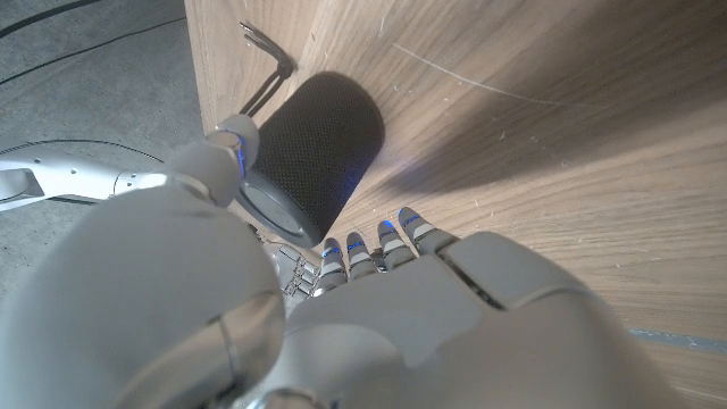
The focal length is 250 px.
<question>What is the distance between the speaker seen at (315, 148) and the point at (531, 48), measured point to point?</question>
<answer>Around 12.2 centimeters</answer>
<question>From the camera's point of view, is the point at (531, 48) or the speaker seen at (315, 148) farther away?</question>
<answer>The speaker seen at (315, 148)</answer>
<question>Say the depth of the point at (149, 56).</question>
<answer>Around 122.4 centimeters</answer>
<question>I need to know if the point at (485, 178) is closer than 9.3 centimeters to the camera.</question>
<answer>No</answer>
